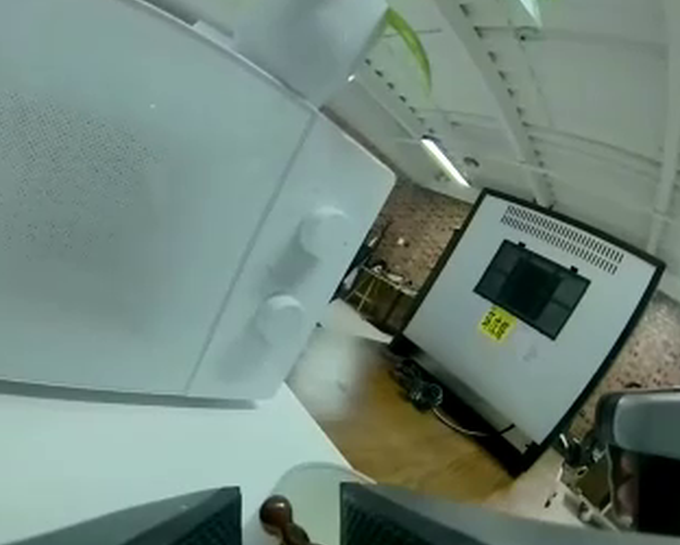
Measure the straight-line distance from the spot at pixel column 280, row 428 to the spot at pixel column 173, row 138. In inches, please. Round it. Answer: Around 10 inches, point to point.
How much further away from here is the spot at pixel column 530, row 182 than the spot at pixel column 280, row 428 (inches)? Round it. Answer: 141 inches.
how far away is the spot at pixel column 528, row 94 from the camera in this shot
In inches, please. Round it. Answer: Roughly 109 inches from the viewpoint.
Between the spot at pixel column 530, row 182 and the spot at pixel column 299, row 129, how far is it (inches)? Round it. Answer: That's roughly 176 inches.
